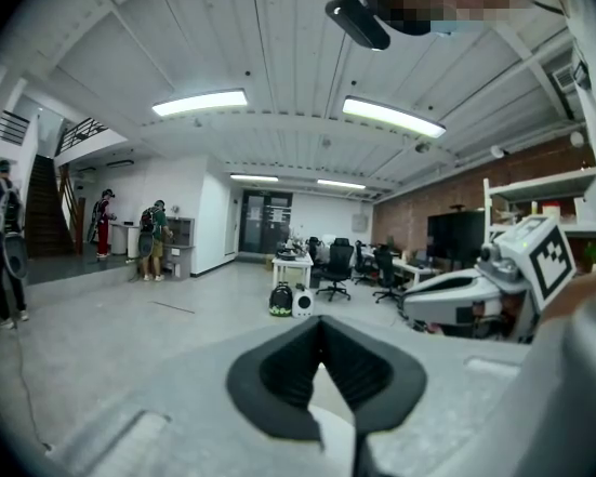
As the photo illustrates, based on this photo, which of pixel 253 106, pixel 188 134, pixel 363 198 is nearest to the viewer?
pixel 253 106

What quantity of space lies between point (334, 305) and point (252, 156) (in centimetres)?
349.2

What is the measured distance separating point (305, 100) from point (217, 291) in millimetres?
3232

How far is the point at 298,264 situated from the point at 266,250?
10.214 feet

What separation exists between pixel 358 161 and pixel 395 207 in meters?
1.84

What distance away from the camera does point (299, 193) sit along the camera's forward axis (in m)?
5.09

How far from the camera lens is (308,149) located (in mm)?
2945

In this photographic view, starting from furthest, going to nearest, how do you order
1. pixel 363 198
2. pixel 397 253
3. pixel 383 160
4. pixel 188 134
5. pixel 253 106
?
pixel 363 198 > pixel 397 253 > pixel 383 160 > pixel 188 134 > pixel 253 106

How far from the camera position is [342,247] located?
3177mm

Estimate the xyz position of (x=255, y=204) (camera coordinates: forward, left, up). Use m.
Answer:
(5.252, 1.394, 1.099)

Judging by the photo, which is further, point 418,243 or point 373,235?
point 373,235

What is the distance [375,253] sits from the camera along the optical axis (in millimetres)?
2763

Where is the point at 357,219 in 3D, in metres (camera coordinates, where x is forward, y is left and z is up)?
(4.944, -1.890, 0.623)

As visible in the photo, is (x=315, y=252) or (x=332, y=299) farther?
(x=315, y=252)

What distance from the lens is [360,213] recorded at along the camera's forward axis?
4.95 m

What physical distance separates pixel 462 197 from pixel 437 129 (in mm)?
1563

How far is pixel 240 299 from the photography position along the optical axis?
8.326 ft

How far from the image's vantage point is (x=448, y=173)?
209.5cm

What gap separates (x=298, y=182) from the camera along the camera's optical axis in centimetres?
439.7

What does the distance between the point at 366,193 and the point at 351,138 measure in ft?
8.21

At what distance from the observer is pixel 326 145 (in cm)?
268.2

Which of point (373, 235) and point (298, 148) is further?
point (373, 235)

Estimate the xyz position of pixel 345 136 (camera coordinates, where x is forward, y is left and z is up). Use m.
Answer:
(2.045, -0.662, 1.467)
